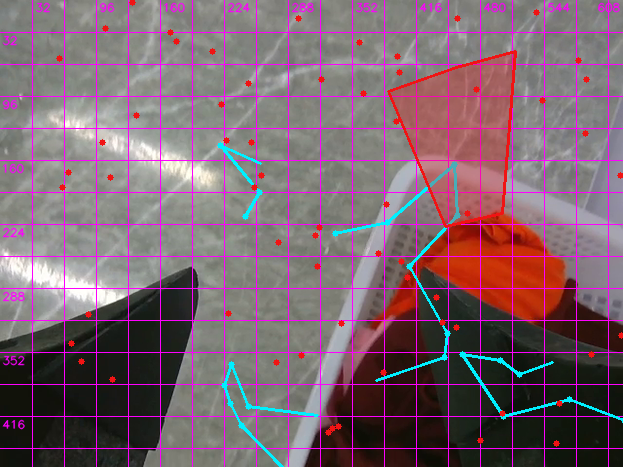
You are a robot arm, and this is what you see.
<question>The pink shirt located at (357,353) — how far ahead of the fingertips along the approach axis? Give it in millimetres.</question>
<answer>52 mm</answer>
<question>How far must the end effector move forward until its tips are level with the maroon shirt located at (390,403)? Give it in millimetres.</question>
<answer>13 mm</answer>
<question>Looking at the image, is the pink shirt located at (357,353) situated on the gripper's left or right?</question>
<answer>Right</answer>
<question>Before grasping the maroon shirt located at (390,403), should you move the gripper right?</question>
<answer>Yes</answer>
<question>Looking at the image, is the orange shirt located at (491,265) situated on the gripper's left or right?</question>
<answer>Right</answer>
